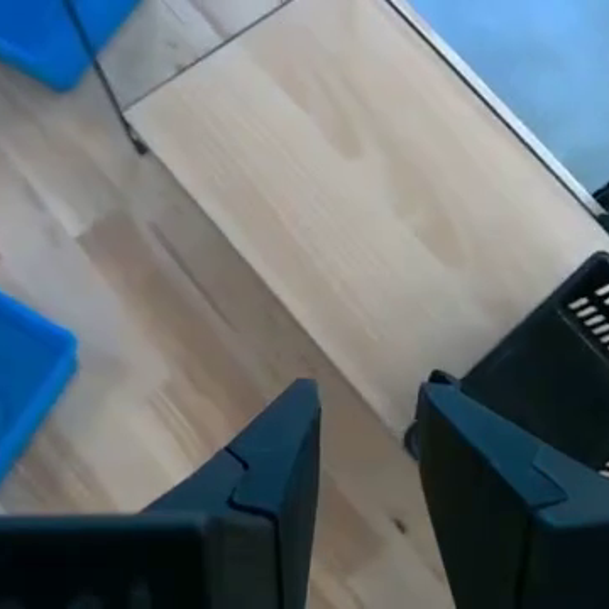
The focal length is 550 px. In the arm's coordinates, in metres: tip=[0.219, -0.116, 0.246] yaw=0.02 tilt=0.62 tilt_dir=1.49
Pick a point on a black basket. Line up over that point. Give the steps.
Black basket: pixel (608, 381)
Going straight down, the gripper lands at: (308, 439)
Error right in the image ≈ 0.186 m
Error up in the image ≈ 0.033 m
Image right, in the arm's axes = (cos(yaw), sin(yaw)) = (cos(0.02), sin(0.02)) = (1.000, 0.020)
Image up, in the arm's axes = (-sin(yaw), cos(yaw)) = (-0.020, 1.000)
Move = error right · image right + error up · image up = 0.186 · (1.000, 0.020) + 0.033 · (-0.020, 1.000) = (0.185, 0.037) m
Target = tip + move = (0.219, -0.116) + (0.185, 0.037) = (0.404, -0.079) m
Length of the move = √(0.185² + 0.037²) = 0.189 m
Lined up to begin with (within 0.02 m)? 0.189 ≥ 0.02, so no
